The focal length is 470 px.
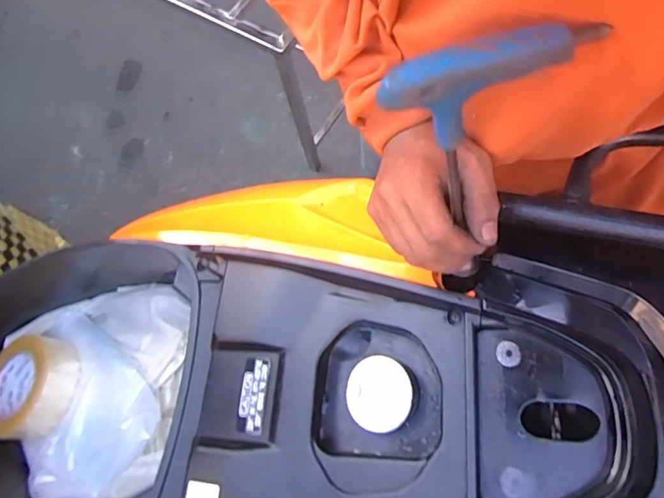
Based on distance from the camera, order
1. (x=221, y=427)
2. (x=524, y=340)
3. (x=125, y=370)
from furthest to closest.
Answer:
(x=125, y=370), (x=221, y=427), (x=524, y=340)

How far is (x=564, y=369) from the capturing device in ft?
1.10

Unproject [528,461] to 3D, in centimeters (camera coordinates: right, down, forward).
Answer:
(13.4, 14.3, 32.5)

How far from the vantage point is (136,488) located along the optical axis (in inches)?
21.64

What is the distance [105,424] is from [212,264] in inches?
10.23

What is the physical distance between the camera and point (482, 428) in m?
0.34

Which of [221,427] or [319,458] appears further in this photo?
[221,427]

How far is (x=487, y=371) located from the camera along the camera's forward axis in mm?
350

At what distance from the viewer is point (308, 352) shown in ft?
1.34

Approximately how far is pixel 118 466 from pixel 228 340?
0.801ft

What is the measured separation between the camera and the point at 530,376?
0.34 m

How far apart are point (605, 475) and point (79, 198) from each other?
54.44 inches

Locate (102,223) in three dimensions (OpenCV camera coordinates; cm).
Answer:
(-60.9, -7.6, 130.4)

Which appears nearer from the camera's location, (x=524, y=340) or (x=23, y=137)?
(x=524, y=340)

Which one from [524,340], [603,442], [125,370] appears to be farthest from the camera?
[125,370]

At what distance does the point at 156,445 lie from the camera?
1.890ft

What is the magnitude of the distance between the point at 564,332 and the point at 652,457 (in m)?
0.09

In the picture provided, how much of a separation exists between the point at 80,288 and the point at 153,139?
826 mm

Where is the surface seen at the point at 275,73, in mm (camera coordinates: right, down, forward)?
(-169, -537, 1401)

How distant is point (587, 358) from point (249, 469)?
0.27 metres

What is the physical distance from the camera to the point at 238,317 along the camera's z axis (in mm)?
453

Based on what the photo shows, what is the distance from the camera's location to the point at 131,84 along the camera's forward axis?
1489 mm

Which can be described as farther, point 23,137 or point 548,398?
point 23,137
